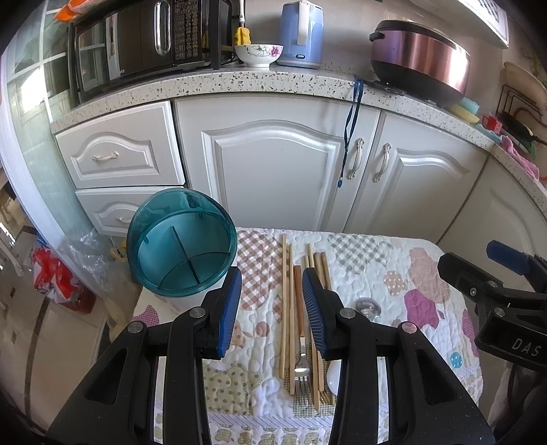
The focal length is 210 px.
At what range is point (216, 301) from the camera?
0.287ft

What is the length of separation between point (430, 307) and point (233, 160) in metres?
0.512

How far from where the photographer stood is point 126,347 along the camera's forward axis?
53 mm

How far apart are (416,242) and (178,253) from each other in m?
0.450

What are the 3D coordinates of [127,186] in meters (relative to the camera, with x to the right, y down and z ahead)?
(-0.411, -0.107, 0.498)

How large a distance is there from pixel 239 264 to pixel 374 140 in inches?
15.36

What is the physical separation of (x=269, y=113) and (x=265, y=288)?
32.9 cm

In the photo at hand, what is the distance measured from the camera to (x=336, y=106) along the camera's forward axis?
36.3 centimetres

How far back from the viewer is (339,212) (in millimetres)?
572

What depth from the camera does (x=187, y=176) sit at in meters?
0.509

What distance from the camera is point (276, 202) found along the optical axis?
554 mm

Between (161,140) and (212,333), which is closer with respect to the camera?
(212,333)

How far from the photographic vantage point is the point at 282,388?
200 millimetres

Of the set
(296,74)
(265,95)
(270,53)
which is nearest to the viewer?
(296,74)

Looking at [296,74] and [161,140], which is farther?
[161,140]

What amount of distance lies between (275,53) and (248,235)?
0.440 m

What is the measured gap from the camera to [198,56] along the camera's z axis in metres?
0.355

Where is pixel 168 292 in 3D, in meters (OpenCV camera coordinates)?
(-0.093, 0.062, 0.170)

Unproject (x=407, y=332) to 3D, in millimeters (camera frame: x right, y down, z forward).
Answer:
(53, 42, 62)

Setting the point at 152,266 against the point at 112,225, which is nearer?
the point at 152,266

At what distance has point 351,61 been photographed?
1.983 ft

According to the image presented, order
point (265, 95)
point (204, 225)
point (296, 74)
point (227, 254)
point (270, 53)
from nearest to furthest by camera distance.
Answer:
point (227, 254), point (204, 225), point (296, 74), point (265, 95), point (270, 53)

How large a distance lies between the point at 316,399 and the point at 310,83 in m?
0.485
